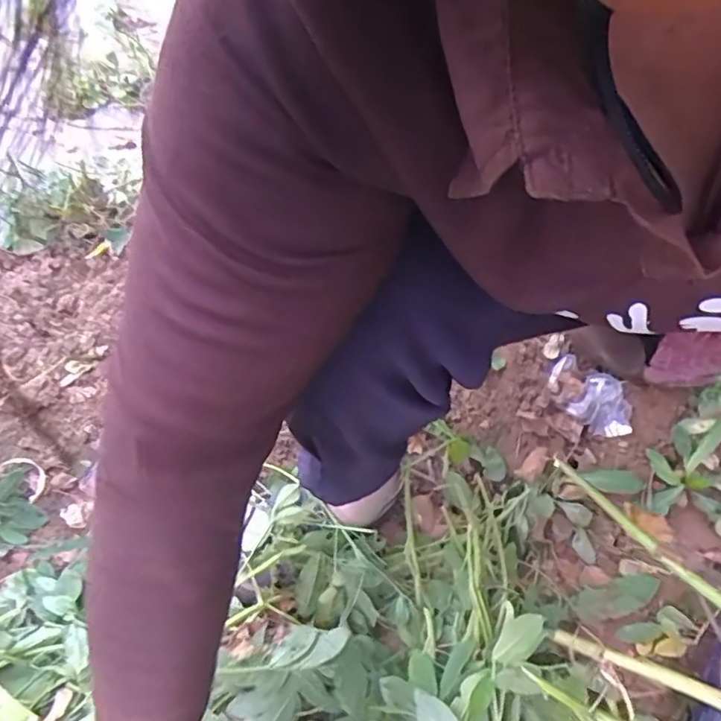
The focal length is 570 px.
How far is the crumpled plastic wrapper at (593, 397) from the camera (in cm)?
73.5
